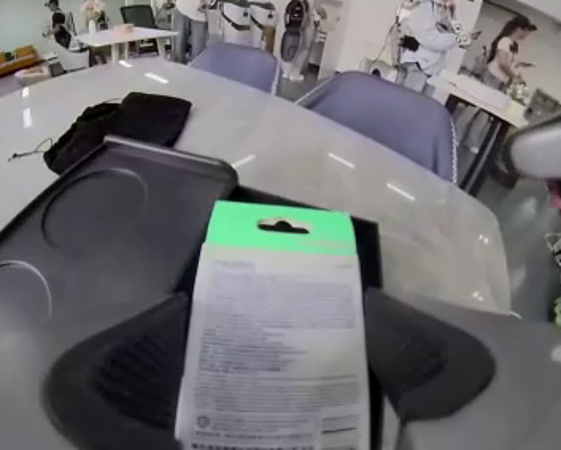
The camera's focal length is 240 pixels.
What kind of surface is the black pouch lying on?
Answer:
A glossy, light-coloured table
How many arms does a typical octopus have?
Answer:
Eight arms
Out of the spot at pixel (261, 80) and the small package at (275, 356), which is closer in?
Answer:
the small package at (275, 356)
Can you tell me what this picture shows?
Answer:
A gripper with dark fingers is at a white and green package above a glossy table, with a black tray and a black pouch nearby and chairs and people in the background.
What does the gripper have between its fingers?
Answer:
It has a flat white package with a green top between its fingers.
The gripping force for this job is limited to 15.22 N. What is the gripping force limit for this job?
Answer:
The gripping force limit is 15.22 N.
